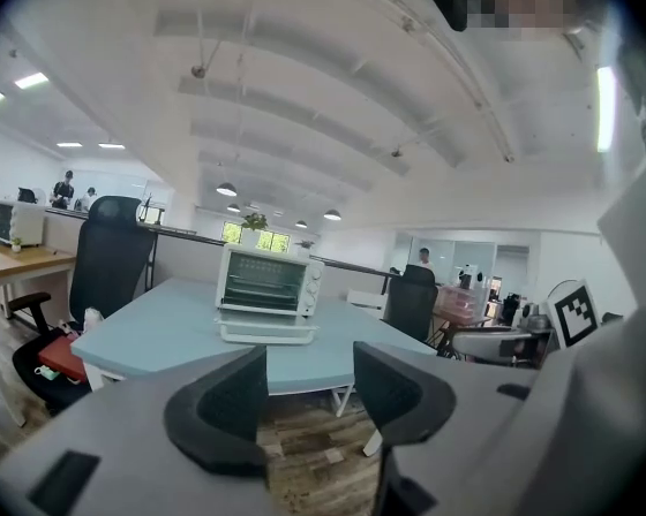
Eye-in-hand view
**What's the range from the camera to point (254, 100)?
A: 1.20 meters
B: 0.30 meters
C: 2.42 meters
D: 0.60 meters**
C

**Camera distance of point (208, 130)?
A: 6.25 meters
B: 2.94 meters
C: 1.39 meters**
B

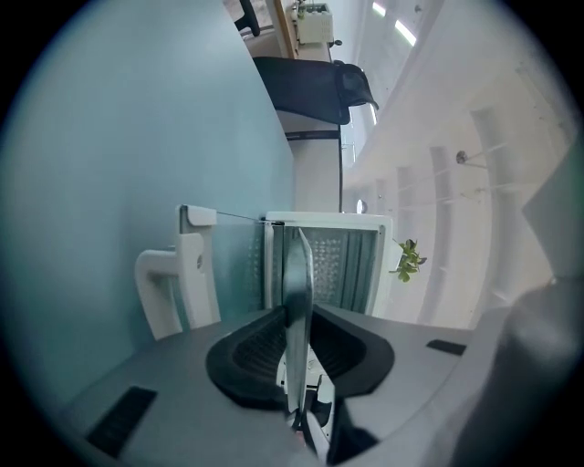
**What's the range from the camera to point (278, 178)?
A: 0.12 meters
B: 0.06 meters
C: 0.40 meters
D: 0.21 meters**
C

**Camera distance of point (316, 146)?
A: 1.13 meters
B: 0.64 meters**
B

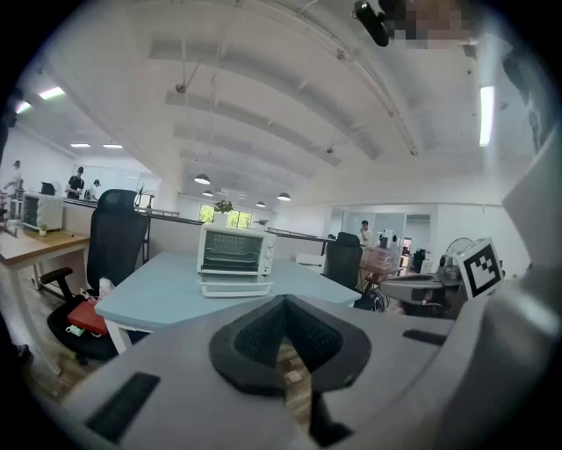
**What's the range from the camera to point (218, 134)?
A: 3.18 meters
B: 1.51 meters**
A

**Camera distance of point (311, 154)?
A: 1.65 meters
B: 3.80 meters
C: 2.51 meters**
B

